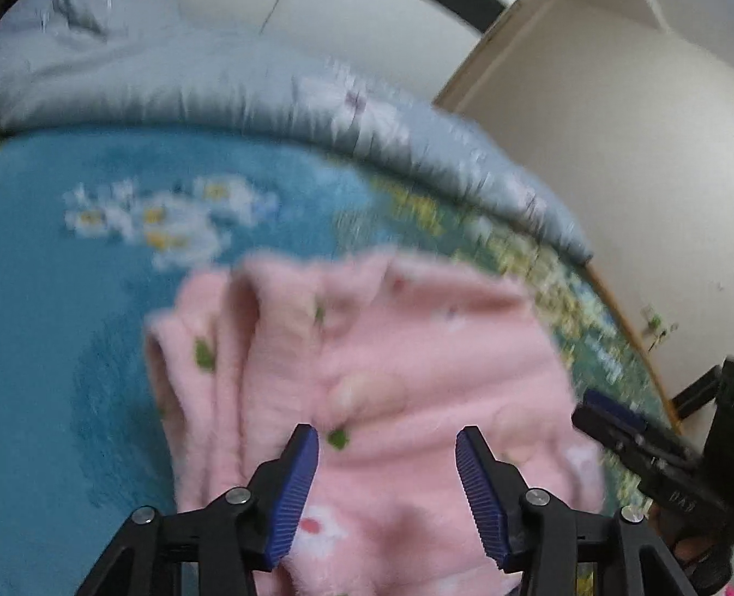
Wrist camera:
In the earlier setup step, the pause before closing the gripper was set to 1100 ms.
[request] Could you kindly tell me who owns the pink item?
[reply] Sorry, the photo can't show that.
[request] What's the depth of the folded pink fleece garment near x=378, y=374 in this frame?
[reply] 155 mm
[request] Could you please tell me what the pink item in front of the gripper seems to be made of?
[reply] It seems to be made of a soft, fuzzy fabric, similar to fleece.
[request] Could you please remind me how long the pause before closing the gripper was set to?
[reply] It was set to 1100 ms.
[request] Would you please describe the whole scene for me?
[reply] A folded, soft pink cloth item with small printed designs rests on a blue and green surface covered in a floral pattern. Behind it is a pale grey-blue padded item with flowers on it, and a plain light wall is at the right. Dark gripper fingers are visible along the bottom, with another dark mechanical part at the right edge.
